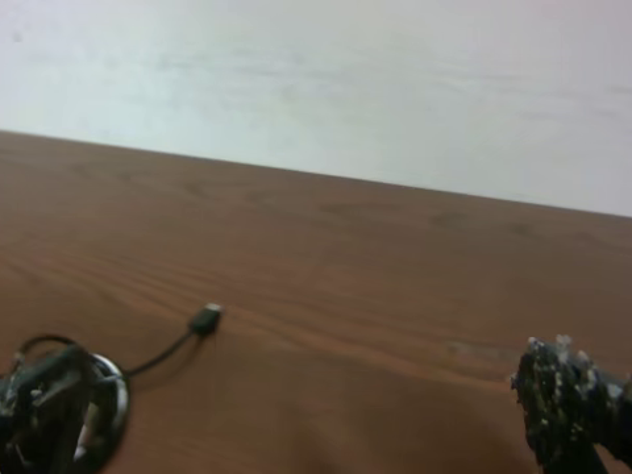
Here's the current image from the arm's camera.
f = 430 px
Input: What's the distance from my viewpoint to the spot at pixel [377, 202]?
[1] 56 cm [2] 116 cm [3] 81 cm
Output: [1]
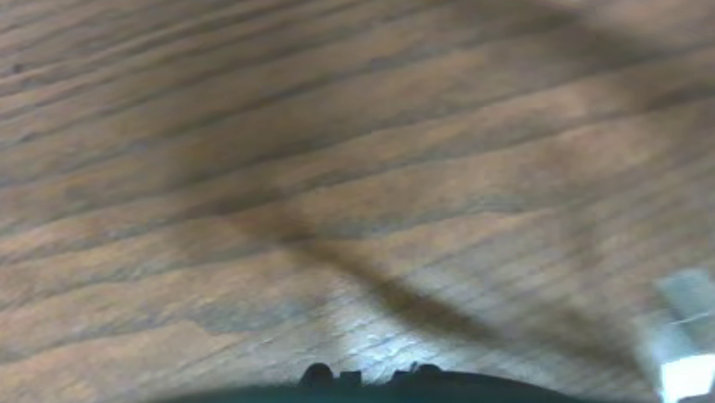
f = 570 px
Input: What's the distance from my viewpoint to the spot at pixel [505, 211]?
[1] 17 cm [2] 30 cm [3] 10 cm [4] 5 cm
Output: [1]
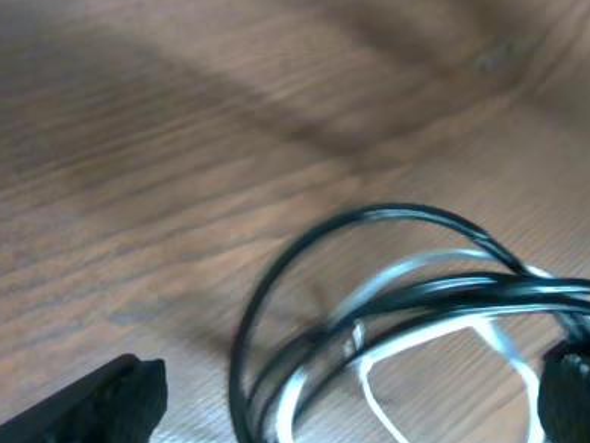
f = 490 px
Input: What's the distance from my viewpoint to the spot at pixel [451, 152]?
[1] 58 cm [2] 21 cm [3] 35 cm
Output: [3]
